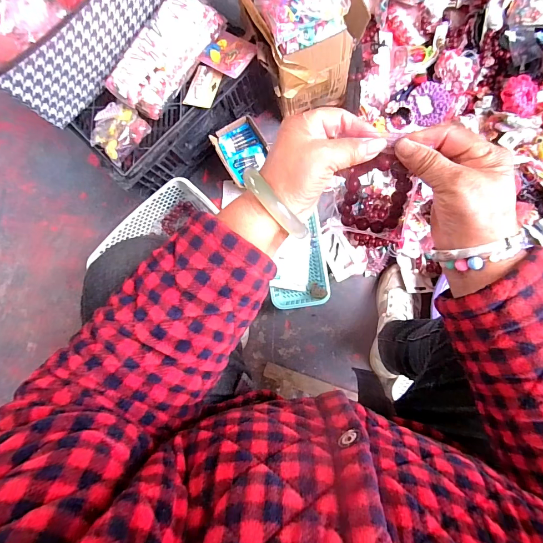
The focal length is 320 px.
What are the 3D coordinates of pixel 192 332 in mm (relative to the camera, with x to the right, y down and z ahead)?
(-58, 43, 256)

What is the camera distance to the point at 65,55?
1.636ft

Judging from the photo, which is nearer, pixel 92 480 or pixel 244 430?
pixel 92 480

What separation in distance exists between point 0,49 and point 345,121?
578mm

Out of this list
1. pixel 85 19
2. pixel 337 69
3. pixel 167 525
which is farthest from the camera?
pixel 337 69

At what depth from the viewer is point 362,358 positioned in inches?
29.73

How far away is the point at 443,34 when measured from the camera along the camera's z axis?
699 mm

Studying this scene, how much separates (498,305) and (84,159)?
0.934 meters

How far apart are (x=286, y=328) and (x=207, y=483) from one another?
0.575 metres

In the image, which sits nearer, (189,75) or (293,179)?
(293,179)

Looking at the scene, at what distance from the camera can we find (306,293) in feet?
2.489

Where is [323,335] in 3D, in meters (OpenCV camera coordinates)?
(0.123, 0.140, 0.765)

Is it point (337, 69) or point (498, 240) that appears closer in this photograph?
point (498, 240)

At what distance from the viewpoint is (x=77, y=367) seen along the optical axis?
251 millimetres

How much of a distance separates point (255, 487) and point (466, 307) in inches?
7.17

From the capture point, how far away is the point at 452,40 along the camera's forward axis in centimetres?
69.1

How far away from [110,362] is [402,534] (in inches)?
8.26

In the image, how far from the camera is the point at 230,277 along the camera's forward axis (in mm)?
248

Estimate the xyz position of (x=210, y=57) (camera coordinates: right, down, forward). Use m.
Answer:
(-0.118, -0.420, 0.593)

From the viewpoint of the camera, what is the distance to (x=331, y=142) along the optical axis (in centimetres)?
23.5

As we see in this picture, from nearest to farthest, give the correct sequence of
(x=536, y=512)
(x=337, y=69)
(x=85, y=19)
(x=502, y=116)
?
(x=536, y=512), (x=85, y=19), (x=337, y=69), (x=502, y=116)

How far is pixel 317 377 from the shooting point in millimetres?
763

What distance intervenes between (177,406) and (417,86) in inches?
32.41
